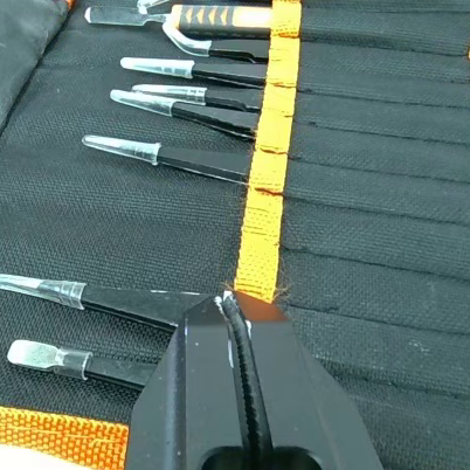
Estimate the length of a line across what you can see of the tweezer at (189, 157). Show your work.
Physical size ≈ 5.2 cm
Opposite edges: (84, 136), (249, 169)
Size in pixels = sqrt((249 - 84)^2 + (169 - 136)^2) = 168 px
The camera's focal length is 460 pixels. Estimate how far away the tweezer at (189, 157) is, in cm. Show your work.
Depth = focal length * physical size / size in pixels = 460 * 5.2 / 168 = 14.2 cm
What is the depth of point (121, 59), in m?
0.164
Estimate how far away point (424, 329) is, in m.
0.103
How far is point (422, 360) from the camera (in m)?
0.099
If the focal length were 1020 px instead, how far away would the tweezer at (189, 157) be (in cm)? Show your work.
Depth = focal length * physical size / size in pixels = 1020 * 5.2 / 168 = 31.6 cm
